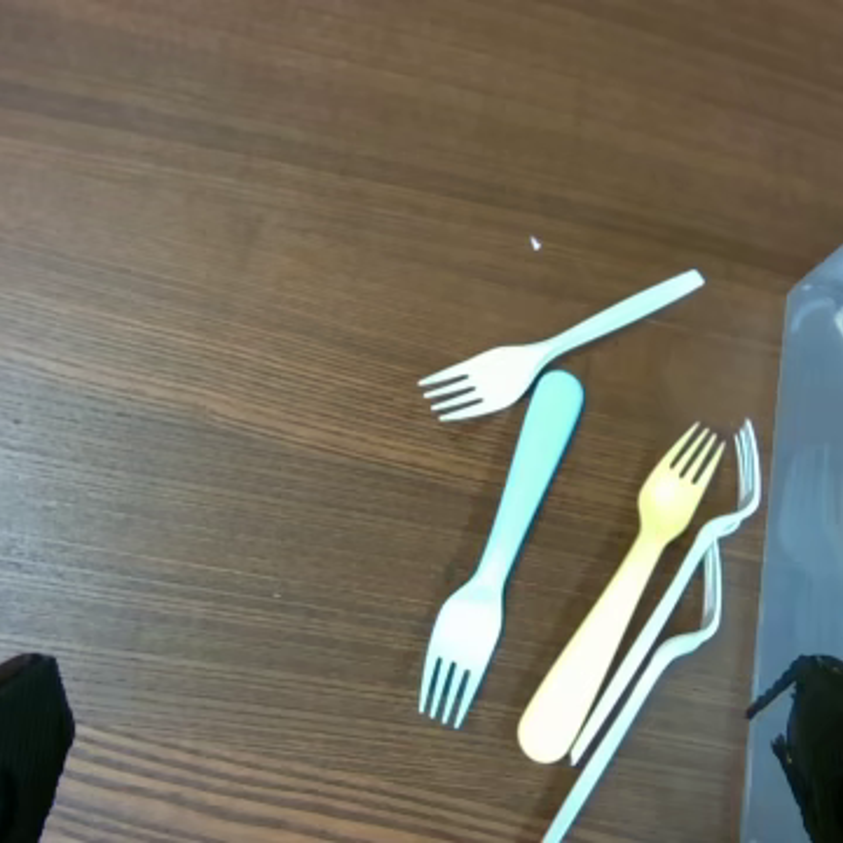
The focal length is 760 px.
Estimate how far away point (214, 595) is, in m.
0.29
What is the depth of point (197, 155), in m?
0.35
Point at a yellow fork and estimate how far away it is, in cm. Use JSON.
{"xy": [677, 481], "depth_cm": 33.8}
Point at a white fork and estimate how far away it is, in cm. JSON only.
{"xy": [474, 387], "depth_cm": 33.7}
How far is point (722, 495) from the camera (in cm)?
34.4
